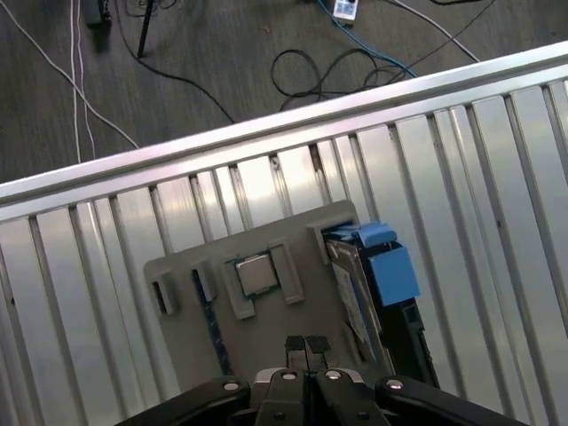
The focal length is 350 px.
<question>Locate the square processor chip with one point.</question>
<answer>[257, 276]</answer>
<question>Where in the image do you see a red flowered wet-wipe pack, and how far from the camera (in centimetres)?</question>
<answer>There isn't a red flowered wet-wipe pack in this view.</answer>
